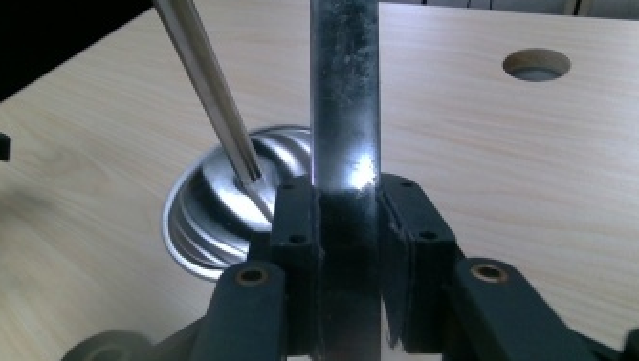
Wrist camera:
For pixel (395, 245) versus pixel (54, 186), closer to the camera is pixel (395, 245).
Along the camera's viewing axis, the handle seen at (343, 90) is 9cm out.
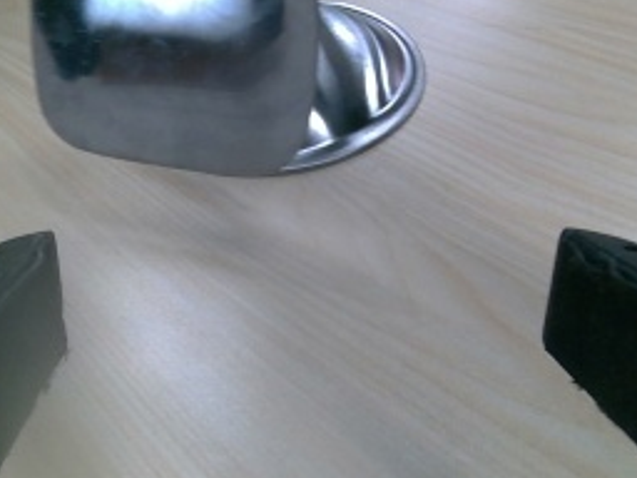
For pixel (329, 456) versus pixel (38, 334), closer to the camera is pixel (38, 334).
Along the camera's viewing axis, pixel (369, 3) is 31cm out.
